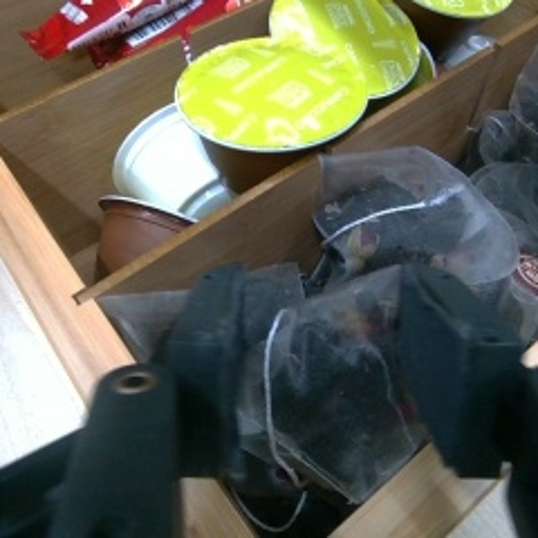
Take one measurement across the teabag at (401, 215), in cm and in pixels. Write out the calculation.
Real size ≈ 4.9 cm
Edges: (314, 214), (500, 217)
Apparent size = √((500 − 314)² + (217 − 214)²) = 186 px
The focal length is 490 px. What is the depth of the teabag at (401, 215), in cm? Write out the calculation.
Depth = focal length × real size / apparent size = 490 × 4.9 / 186 = 12.9 cm
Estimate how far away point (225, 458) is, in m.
0.074
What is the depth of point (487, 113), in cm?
16.9
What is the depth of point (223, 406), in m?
0.073
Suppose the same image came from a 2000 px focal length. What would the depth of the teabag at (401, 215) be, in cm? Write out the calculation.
Depth = focal length × real size / apparent size = 2000 × 4.9 / 186 = 52.7 cm
